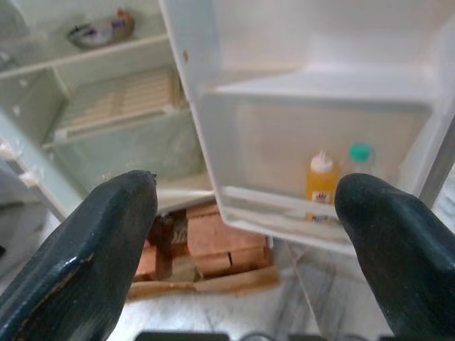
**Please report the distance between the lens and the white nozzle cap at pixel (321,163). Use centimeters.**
approximately 53.6 centimeters

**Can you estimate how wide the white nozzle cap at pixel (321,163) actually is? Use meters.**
approximately 0.037 meters

